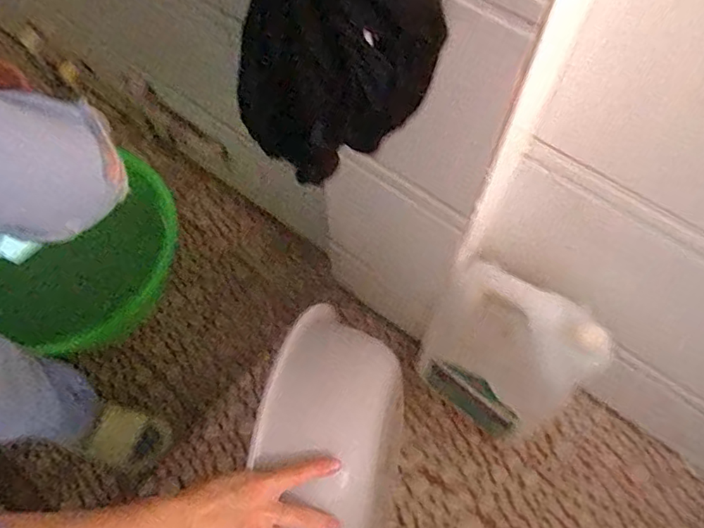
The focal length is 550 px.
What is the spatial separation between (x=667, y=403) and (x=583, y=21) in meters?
0.639

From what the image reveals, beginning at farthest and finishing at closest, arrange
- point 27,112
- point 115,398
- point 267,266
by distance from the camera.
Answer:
point 267,266 → point 115,398 → point 27,112

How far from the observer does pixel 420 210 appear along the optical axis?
0.713 metres

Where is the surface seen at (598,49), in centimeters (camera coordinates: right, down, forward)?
(24.9, -21.7, 55.7)

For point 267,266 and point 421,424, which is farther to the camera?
point 267,266

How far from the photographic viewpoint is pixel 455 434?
1.018 metres

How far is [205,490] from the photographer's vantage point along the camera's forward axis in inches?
19.50

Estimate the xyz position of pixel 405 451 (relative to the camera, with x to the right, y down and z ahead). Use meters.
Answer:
(0.097, 0.342, 1.004)

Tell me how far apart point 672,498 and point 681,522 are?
38mm

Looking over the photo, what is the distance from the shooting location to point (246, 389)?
108.9cm

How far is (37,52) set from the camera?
4.830 feet

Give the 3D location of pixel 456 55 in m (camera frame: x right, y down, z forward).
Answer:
(0.092, -0.183, 0.482)

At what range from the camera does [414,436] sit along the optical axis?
1.016 m

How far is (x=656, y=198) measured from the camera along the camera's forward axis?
2.017ft

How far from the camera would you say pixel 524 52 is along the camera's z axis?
427 mm

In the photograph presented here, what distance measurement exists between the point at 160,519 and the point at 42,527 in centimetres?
9.7

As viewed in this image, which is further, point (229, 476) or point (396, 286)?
point (396, 286)

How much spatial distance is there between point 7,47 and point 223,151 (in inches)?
31.10

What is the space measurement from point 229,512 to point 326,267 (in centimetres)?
82.8

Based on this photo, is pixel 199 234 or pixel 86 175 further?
pixel 199 234

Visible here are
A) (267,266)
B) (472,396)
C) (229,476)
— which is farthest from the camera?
(267,266)

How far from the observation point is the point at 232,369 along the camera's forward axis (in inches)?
47.04

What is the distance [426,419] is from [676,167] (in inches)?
24.75
